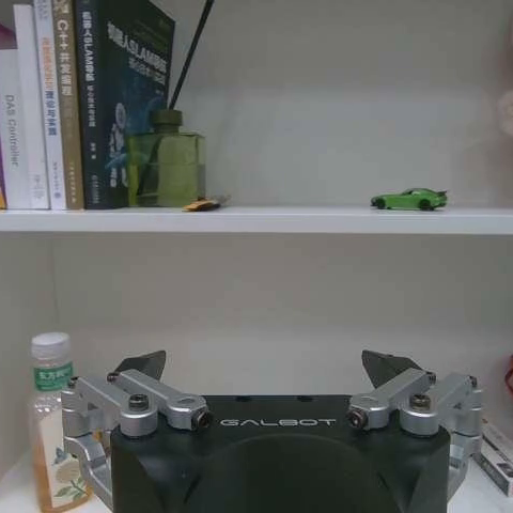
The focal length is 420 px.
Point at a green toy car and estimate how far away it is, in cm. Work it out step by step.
Location: (409, 199)
Edges: (371, 199), (447, 199)
Size in pixels = 447 - 371 = 76 px
Actual size ≈ 8.1 cm
Distance = focal length * actual size / size in pixels = 420 * 8.1 / 76 = 44.8 cm
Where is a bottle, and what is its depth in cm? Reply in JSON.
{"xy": [55, 429], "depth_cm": 45.9}
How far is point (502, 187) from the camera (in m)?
0.623
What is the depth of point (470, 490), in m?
0.523
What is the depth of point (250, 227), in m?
0.405
